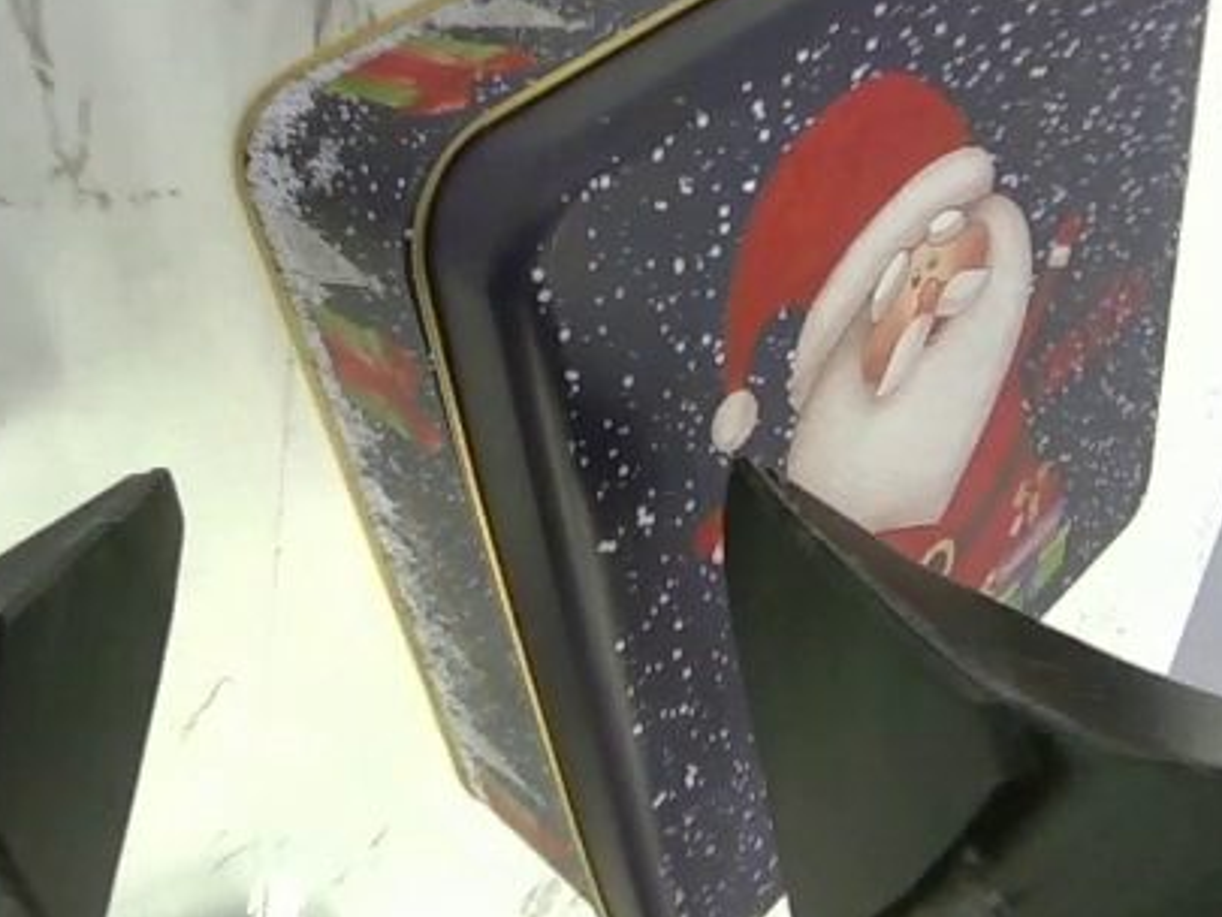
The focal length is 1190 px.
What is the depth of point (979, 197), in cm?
18.1
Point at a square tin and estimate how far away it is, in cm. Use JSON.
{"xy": [786, 167], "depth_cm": 15.0}
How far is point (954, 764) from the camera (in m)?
0.081
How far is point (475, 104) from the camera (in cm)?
14.1
